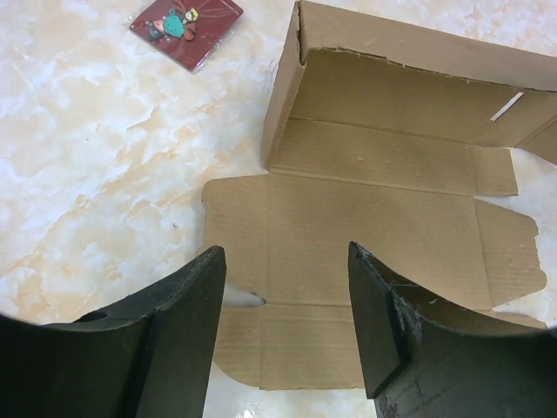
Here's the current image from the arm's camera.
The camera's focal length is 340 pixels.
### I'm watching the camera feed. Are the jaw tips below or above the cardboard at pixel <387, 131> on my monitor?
Below.

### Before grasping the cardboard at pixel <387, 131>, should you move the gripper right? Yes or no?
Yes.

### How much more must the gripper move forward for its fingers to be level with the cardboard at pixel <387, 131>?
14.9 cm.

